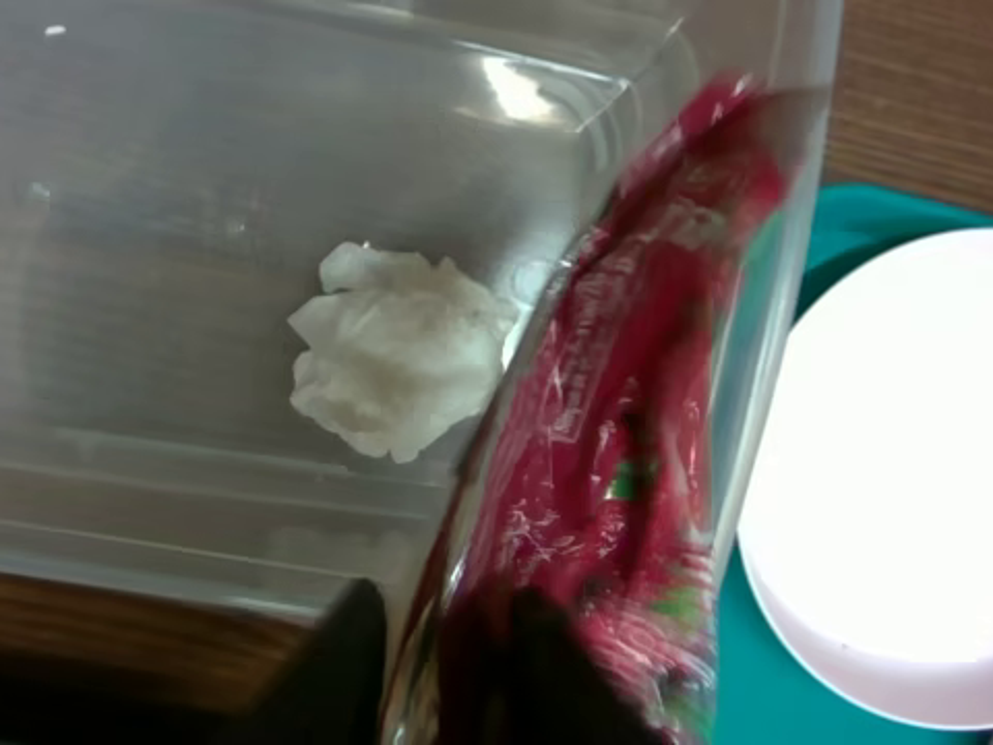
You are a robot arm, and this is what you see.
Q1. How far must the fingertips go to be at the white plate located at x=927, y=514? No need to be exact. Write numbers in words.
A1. Twenty-six centimetres

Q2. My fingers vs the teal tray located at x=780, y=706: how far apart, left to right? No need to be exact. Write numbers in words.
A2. Fourteen centimetres to the right

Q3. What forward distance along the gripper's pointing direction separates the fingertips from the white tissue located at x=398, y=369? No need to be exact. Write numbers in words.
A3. Twelve centimetres

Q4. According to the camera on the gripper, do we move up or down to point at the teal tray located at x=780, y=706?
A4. Down

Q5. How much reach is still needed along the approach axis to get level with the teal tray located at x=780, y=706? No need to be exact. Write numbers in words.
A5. Eleven centimetres

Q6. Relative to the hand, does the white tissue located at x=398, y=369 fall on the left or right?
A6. Left

